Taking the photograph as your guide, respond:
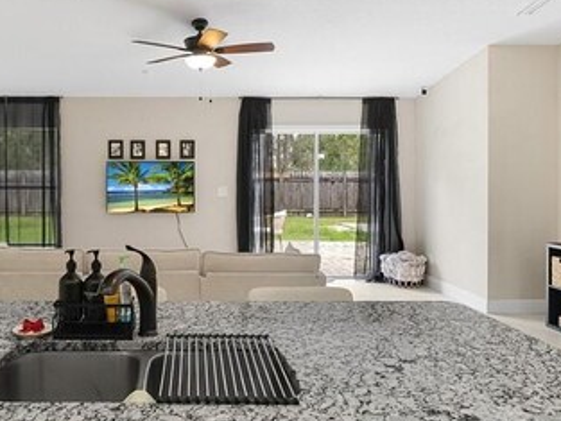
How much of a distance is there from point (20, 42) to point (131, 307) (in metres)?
4.45

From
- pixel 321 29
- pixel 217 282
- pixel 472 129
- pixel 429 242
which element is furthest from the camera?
pixel 429 242

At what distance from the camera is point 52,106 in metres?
6.92

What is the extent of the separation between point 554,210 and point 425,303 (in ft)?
14.4

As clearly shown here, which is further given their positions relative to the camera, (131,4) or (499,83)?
(499,83)

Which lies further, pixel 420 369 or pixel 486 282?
pixel 486 282

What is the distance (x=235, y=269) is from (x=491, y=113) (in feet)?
10.5

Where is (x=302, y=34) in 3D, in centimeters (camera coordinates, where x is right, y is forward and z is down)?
(18, 530, -167)

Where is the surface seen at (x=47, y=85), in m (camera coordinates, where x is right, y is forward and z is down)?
(-2.87, 6.46, -1.55)

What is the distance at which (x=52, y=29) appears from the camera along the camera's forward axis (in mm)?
4843

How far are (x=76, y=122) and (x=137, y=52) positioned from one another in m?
2.04

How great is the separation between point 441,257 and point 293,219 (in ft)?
6.06

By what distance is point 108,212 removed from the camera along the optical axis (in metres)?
7.21

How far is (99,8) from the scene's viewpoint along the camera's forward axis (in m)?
4.47

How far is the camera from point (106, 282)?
157 centimetres

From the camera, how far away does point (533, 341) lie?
1.82m

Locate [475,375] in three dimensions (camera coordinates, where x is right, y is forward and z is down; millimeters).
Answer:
(447, 1463, 385)

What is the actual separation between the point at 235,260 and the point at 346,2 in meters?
2.31

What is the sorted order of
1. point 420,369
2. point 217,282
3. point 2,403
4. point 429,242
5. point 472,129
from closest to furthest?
point 2,403 → point 420,369 → point 217,282 → point 472,129 → point 429,242

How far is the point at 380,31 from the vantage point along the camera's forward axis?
531cm

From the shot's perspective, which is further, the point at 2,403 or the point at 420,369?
the point at 420,369

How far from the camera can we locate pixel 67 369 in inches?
60.6

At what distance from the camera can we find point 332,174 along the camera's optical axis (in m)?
7.69
